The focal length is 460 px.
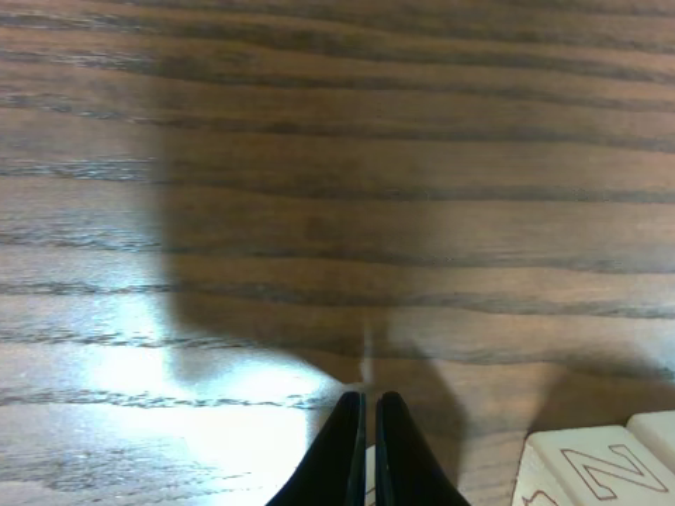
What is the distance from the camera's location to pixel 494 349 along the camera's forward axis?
107 mm

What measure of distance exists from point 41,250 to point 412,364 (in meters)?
0.079

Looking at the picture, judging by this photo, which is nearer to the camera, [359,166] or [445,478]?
[445,478]

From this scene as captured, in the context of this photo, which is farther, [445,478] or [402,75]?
[402,75]

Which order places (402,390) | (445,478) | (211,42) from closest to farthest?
(445,478), (211,42), (402,390)

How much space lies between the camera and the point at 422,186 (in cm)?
9.2

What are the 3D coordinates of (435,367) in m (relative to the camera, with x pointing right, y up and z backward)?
(0.023, -0.027, -0.106)

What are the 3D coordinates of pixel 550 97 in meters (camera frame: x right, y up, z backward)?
(0.043, 0.032, -0.089)

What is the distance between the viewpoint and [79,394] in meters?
0.097

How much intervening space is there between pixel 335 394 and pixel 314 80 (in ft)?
0.221

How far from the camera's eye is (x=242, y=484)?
109 mm

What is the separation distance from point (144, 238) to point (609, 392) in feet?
0.390

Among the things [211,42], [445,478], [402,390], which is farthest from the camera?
[402,390]

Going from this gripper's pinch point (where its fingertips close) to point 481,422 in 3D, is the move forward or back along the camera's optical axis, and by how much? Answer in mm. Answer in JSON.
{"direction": "forward", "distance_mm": 18}

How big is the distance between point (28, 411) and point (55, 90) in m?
0.064

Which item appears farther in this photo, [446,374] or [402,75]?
[446,374]

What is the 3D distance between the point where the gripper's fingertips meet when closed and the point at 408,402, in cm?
1.8

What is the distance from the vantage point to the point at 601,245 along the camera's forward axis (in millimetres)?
101

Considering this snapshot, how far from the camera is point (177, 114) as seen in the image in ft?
0.271

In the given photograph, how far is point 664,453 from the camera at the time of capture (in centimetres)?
10.7

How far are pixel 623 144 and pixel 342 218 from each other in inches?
2.49

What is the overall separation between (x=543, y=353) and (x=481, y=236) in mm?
36

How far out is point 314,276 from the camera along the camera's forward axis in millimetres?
95

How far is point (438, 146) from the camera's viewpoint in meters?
0.090

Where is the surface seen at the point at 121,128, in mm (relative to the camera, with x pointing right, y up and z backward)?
(-38, 22, -82)

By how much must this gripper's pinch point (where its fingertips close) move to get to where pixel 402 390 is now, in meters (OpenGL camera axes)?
(0.010, 0.002, -0.012)

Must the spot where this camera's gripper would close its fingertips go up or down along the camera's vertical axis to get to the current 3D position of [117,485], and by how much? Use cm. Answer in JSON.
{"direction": "down", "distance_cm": 1.8}
